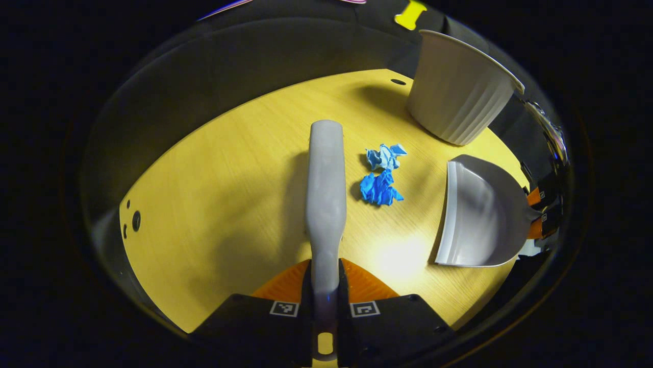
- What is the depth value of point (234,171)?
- 21.0 cm
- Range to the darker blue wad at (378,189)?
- 18.9 cm
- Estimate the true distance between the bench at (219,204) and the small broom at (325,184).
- 15.6 cm
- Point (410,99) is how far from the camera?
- 26.2 cm
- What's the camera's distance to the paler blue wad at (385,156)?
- 20.8 cm
